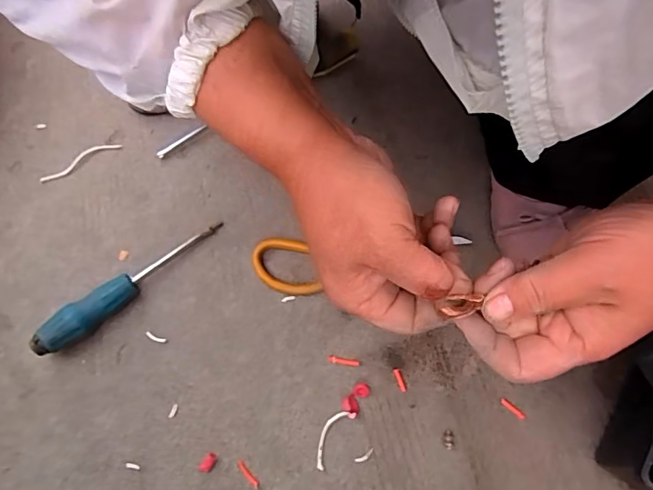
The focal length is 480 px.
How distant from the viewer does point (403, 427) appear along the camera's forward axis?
411mm

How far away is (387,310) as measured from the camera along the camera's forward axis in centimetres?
26.5

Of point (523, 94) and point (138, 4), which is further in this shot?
point (138, 4)

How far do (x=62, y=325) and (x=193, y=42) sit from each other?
304 millimetres

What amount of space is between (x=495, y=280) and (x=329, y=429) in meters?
0.227

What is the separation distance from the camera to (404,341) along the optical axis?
1.443 feet

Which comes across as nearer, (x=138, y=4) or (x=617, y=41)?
(x=617, y=41)

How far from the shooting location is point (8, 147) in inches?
21.38

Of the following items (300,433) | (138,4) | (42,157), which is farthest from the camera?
(42,157)

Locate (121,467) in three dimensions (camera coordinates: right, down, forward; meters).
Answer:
(-0.172, 0.186, 0.414)

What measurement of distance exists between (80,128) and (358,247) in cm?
44.7

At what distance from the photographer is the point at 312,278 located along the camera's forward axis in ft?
1.538

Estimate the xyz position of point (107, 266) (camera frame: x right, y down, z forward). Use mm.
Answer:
(-214, 21, 486)

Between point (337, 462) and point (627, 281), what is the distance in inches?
10.91

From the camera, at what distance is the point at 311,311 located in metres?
0.454

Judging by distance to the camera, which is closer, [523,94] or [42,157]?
[523,94]

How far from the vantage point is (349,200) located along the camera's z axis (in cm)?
23.3

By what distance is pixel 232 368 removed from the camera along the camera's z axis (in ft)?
1.441

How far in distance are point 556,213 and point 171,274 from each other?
0.366 meters

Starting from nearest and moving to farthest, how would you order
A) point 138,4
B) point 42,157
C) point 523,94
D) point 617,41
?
point 617,41 → point 523,94 → point 138,4 → point 42,157

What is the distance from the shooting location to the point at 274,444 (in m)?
0.413

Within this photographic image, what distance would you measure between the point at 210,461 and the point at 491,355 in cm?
27.2

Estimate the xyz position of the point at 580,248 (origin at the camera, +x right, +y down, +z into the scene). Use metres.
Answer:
(0.122, 0.002, 0.228)
